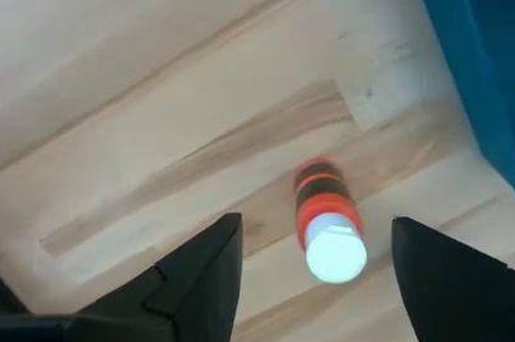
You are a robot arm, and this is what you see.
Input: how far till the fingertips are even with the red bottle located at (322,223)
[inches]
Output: 2.9 in
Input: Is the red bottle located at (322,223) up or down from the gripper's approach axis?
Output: down
